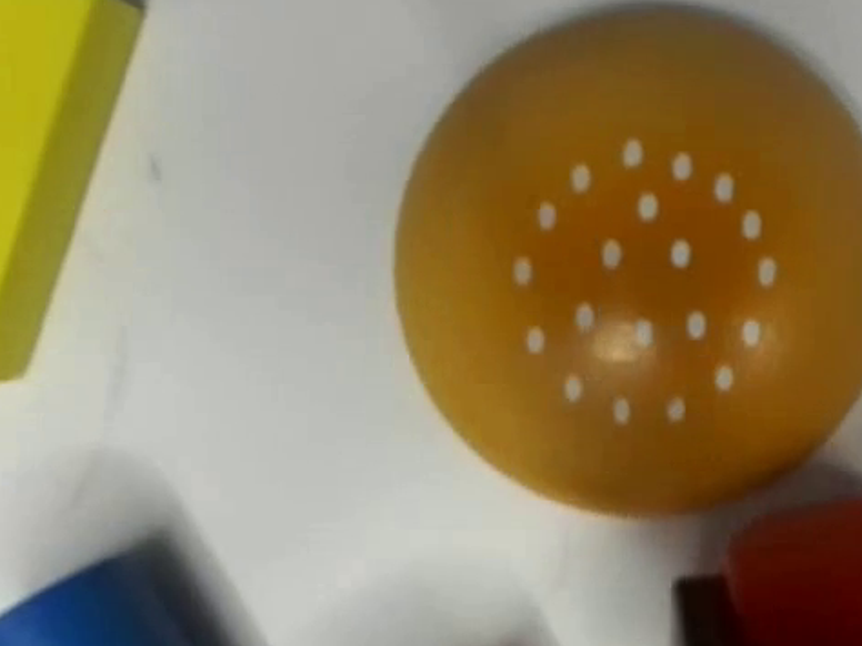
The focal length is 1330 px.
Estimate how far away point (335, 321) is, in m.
0.196
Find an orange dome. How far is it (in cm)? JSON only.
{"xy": [642, 226], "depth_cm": 16.9}
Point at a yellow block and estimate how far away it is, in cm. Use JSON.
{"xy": [4, 39], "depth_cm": 17.8}
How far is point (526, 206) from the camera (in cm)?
17.0
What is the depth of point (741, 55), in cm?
17.2
